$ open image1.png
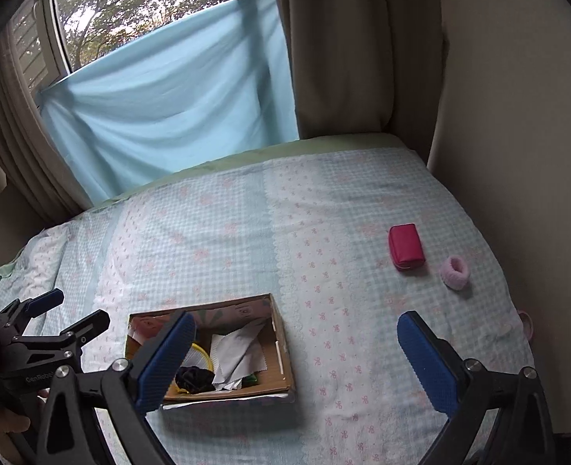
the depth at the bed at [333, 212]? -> About 62.3 centimeters
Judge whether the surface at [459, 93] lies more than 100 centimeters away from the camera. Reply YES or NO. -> NO
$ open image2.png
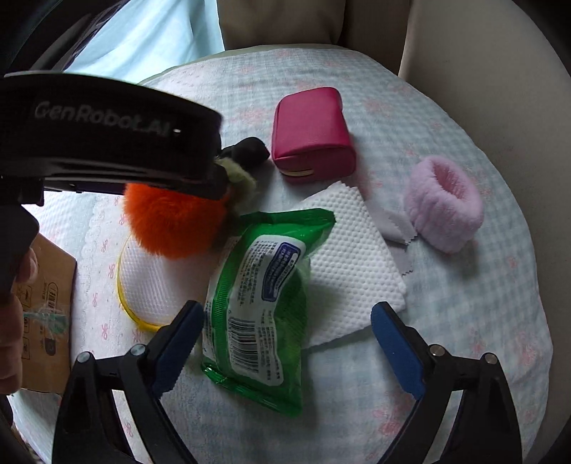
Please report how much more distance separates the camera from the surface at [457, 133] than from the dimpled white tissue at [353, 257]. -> About 6.7 centimeters
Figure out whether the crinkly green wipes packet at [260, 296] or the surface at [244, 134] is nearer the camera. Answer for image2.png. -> The crinkly green wipes packet at [260, 296]
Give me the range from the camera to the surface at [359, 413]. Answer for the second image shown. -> About 10.4 centimeters
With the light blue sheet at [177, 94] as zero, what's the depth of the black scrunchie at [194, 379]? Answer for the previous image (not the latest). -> About -49.3 centimeters
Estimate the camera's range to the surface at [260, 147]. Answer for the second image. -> About 18.0 centimeters
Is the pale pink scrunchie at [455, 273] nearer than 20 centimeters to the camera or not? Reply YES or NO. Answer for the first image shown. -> NO
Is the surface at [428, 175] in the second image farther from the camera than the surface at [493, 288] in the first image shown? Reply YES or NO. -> NO
